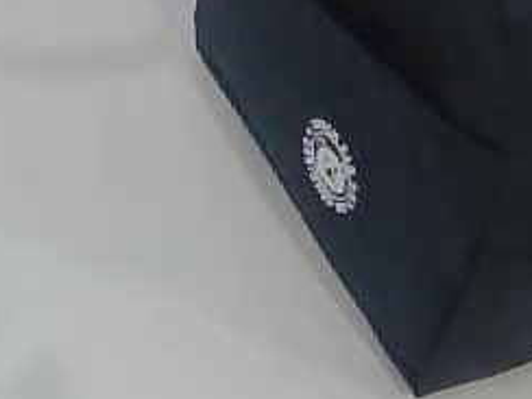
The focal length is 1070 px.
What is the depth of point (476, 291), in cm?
34.0
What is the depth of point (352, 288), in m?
0.41
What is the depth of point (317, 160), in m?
0.39
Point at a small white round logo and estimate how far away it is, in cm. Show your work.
Pixel: (330, 162)
Endpoints: (315, 118), (346, 213)
Size in pixels = √((346 - 315)² + (213 - 118)²) = 100 px
True size ≈ 3.6 cm
Distance = focal length · true size / size in pixels = 1070 · 3.6 / 100 = 38.5 cm
